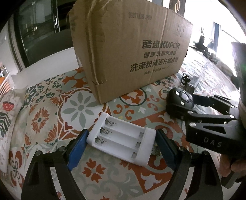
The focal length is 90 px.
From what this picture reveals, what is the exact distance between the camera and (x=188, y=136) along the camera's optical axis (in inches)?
2.97

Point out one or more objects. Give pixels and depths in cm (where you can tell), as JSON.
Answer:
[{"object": "white three-slot battery charger", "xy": [121, 140], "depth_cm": 10.6}, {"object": "floral cushion", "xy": [6, 113]}]

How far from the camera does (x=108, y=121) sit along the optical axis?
0.397 ft

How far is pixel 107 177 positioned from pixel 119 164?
22mm

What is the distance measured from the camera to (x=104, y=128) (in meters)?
0.114

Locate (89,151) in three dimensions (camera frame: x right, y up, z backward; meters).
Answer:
(-0.041, -0.060, -0.106)

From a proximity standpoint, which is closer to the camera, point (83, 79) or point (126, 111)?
point (126, 111)

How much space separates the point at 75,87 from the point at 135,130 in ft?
0.483

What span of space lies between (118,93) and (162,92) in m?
0.090

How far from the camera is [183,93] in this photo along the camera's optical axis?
0.447 ft

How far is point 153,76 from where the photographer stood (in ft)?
0.552

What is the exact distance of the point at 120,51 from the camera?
9.4 cm

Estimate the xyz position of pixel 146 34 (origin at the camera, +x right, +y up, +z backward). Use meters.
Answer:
(0.029, 0.086, -0.089)

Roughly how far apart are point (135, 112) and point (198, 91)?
0.631 feet

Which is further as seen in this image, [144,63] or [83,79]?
[83,79]

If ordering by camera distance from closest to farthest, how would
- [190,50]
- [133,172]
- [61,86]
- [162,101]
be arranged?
[133,172], [162,101], [61,86], [190,50]

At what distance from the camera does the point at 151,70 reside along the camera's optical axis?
0.150m

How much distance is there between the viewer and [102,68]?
3.91 inches
